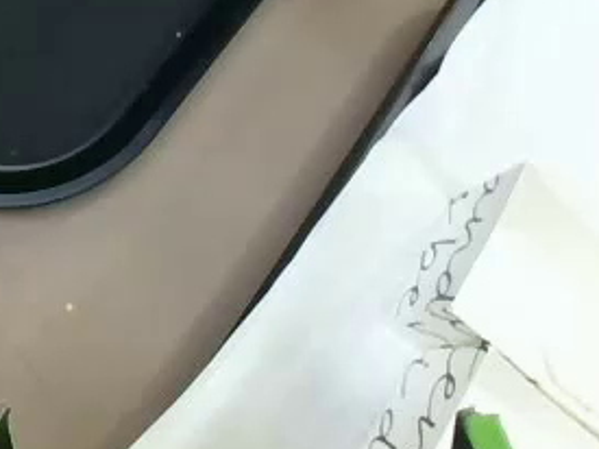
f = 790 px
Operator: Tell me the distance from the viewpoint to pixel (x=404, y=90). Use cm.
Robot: 26.0 centimeters
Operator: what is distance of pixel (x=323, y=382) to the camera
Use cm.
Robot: 23.0 centimeters
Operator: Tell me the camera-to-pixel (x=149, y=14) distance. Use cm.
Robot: 25.8 centimeters
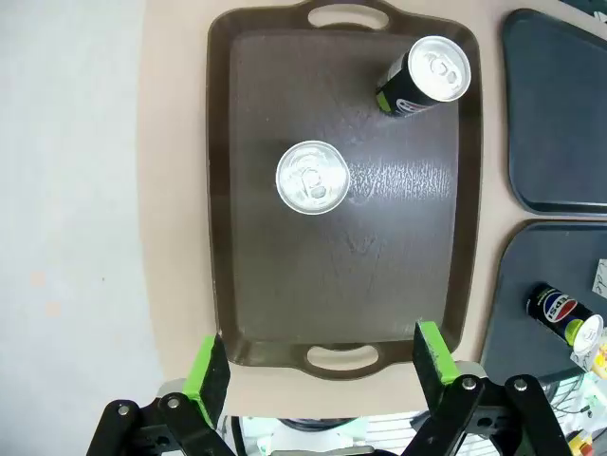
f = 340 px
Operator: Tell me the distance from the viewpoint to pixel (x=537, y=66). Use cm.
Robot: 32.2 centimeters
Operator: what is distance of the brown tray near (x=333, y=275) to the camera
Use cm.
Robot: 37.5 centimeters
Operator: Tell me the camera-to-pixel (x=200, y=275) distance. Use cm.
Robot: 37.9 centimeters
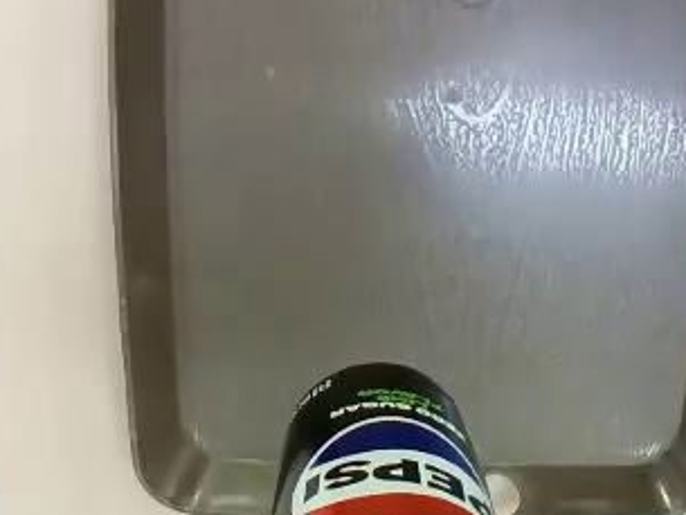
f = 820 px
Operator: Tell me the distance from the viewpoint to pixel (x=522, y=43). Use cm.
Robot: 34.4 centimeters
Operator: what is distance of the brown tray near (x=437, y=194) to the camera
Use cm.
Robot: 35.9 centimeters
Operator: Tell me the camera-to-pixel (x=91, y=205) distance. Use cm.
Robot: 36.9 centimeters
